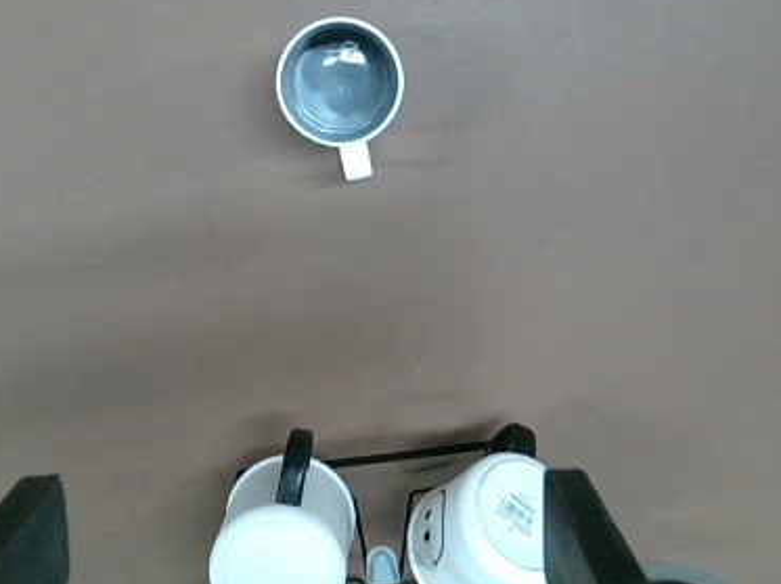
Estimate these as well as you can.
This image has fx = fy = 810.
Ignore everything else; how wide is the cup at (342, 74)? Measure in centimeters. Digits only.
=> 8.4
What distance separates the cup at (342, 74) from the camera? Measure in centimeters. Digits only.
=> 57.8
